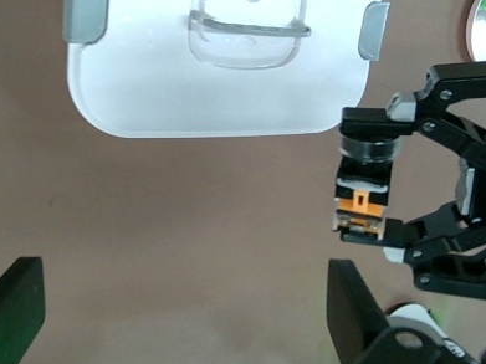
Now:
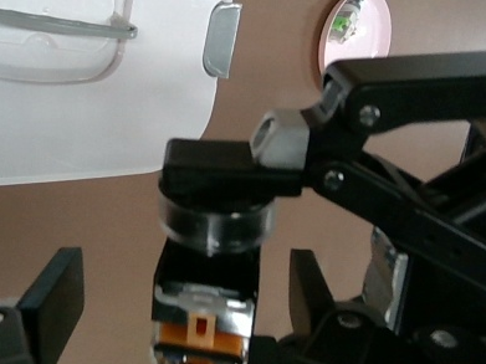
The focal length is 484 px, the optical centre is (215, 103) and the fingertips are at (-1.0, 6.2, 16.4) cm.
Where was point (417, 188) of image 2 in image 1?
[482, 133]
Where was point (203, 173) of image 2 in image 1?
[361, 123]
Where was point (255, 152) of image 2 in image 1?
[388, 113]
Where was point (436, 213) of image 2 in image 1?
out of view
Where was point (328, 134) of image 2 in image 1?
[426, 104]
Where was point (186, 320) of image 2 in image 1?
[353, 196]
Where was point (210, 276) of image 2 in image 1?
[365, 173]
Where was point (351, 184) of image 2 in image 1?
[437, 129]
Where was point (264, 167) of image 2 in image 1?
[392, 120]
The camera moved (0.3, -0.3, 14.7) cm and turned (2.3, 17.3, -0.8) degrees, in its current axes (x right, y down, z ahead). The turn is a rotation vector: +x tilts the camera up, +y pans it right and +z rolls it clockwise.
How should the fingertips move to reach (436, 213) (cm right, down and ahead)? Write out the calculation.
Same point in image 1: out of view, so can't triangulate
Estimated depth ≈ 14.6 cm
Right of the camera = (x - centre x) * depth / focal length = (436 - 215) * 14.6 / 484 = 6.7 cm
Down from the camera = (y - centre y) * depth / focal length = (213 - 103) * 14.6 / 484 = 3.3 cm
From the fingertips = (right, down, depth) - fingertips = (6.7, 3.3, 14.6) - (-1.0, 6.2, 16.4) = (7.7, -2.9, -1.8) cm
Is that point where the fingertips would close? no
